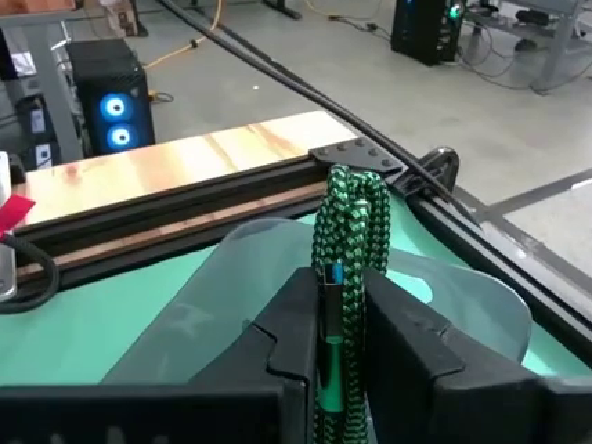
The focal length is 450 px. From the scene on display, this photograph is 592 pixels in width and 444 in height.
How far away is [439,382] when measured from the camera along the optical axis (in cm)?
6.0

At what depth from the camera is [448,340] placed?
0.07 meters

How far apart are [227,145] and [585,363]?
324 millimetres

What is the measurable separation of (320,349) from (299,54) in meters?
3.18

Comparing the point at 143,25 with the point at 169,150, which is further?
the point at 143,25

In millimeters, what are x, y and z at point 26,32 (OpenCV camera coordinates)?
(-657, -463, 1087)

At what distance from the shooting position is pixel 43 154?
1.50 metres

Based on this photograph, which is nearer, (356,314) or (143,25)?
(356,314)

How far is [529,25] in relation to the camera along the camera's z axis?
2806 millimetres

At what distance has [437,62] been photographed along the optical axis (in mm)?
2944

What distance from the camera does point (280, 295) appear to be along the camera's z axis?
0.289 ft

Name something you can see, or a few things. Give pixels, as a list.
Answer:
- green cable (354, 233)

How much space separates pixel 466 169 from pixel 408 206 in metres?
1.73

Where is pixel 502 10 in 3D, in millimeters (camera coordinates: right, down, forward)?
(1502, -1536, 3194)

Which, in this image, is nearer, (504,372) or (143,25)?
(504,372)

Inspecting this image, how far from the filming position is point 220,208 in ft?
1.11

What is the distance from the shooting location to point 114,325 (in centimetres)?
25.3

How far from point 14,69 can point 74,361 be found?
7.827 feet
